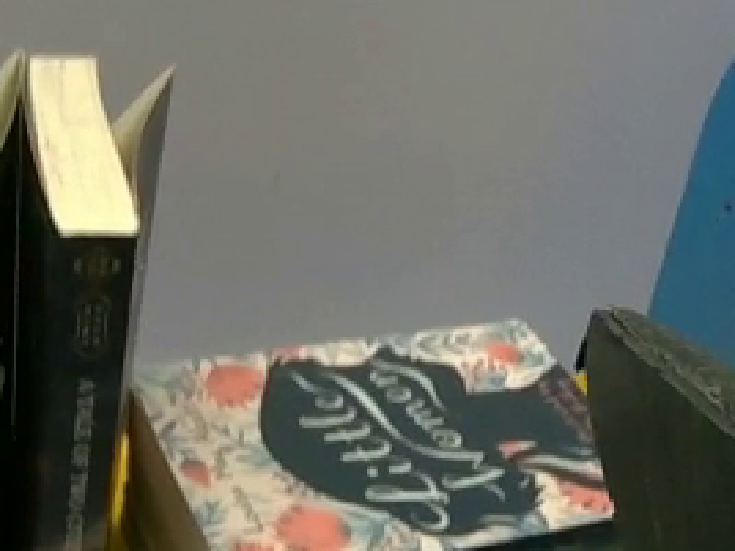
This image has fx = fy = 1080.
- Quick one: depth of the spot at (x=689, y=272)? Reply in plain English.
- By my estimate, the spot at (x=689, y=272) is 628 millimetres from the camera.
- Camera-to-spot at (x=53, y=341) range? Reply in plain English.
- The distance from the camera to the spot at (x=53, y=341) is 262 millimetres.
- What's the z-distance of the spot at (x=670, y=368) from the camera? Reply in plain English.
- Looking through the camera, the spot at (x=670, y=368) is about 116 millimetres away.
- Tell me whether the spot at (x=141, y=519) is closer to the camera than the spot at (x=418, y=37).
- Yes
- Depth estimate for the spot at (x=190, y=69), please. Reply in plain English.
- In this image, the depth of the spot at (x=190, y=69) is roughly 664 millimetres.
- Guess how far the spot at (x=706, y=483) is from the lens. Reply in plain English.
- The distance from the camera to the spot at (x=706, y=483) is 105 millimetres.
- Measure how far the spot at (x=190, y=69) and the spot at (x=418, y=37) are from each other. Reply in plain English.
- The 3D distance between the spot at (x=190, y=69) and the spot at (x=418, y=37) comes to 163 millimetres.
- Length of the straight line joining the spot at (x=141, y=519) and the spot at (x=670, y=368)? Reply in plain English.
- The estimated distance from the spot at (x=670, y=368) to the spot at (x=141, y=519) is 351 millimetres.
